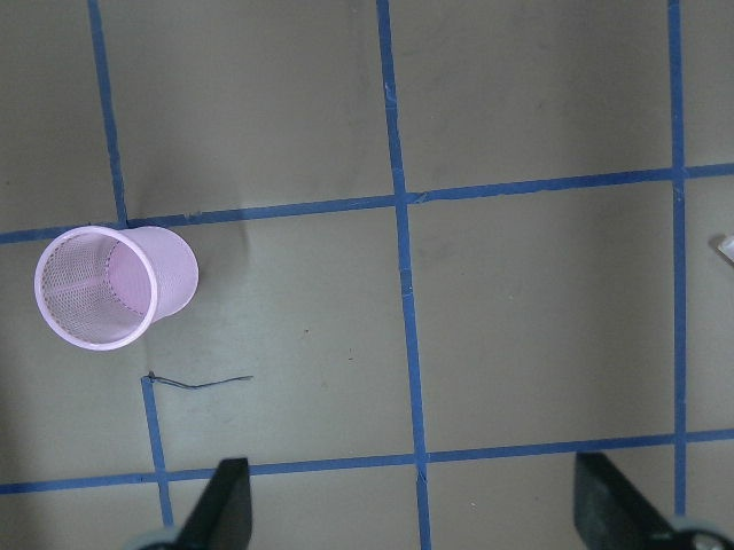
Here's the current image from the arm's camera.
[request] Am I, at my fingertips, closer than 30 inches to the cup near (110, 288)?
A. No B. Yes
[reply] B
